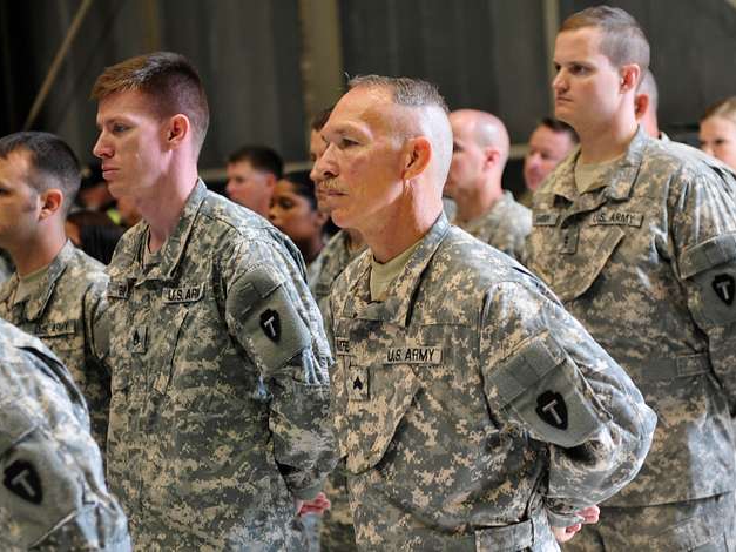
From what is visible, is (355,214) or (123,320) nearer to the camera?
(355,214)

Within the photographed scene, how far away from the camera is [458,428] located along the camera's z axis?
4.03m

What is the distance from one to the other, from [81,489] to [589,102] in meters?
3.27

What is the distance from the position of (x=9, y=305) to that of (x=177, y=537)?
1706 millimetres

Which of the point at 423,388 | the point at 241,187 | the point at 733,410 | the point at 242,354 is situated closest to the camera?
the point at 423,388

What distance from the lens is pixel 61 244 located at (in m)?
6.73

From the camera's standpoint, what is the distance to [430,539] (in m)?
4.03

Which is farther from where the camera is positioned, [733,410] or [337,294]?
[733,410]

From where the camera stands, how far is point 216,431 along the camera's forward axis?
5026 millimetres

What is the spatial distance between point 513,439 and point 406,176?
1.81 feet

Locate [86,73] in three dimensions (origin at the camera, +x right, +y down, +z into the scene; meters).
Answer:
(-2.10, -1.51, 17.89)

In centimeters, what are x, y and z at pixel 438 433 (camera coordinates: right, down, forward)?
(12, 27, 406)

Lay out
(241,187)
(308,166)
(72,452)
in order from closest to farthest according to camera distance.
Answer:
(72,452)
(241,187)
(308,166)

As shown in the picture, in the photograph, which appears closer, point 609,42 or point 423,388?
point 423,388

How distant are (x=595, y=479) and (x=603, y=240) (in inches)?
81.8

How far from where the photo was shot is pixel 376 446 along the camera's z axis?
4.18 meters

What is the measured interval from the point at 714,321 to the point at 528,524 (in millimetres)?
1804

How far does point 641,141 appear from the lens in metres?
6.22

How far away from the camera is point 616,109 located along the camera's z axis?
627 cm

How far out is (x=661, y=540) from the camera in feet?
19.0

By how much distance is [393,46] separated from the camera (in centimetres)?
1358

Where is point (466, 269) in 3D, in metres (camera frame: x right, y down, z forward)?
(0.17, -0.01, 4.12)

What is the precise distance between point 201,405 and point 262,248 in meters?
0.36
